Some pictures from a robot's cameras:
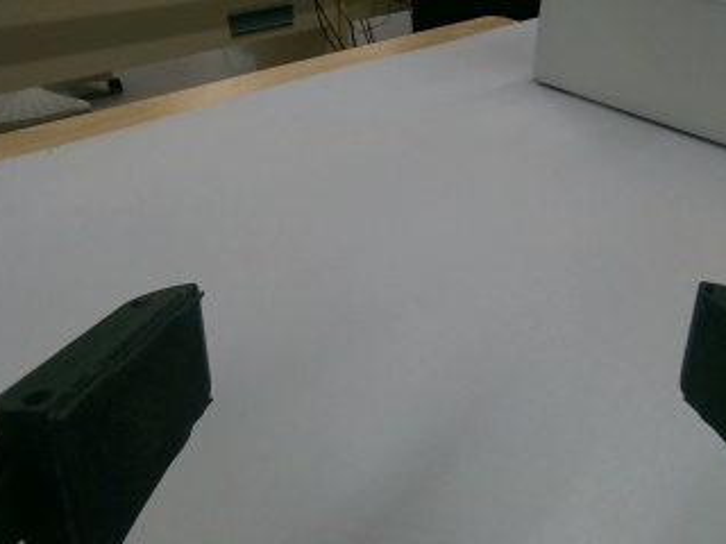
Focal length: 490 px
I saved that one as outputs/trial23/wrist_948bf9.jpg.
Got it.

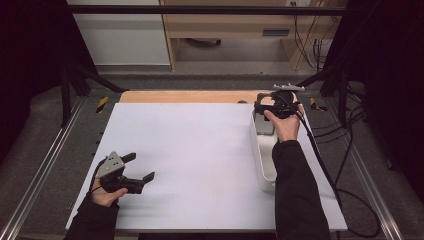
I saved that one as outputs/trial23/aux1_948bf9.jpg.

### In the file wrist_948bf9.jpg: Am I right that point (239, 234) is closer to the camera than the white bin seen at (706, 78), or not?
yes

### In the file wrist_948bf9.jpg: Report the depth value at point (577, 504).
15.1 cm

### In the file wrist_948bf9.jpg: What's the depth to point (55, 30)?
117.7 cm

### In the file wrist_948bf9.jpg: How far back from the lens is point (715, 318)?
7.8 cm

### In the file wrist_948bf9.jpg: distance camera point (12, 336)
21.1 cm

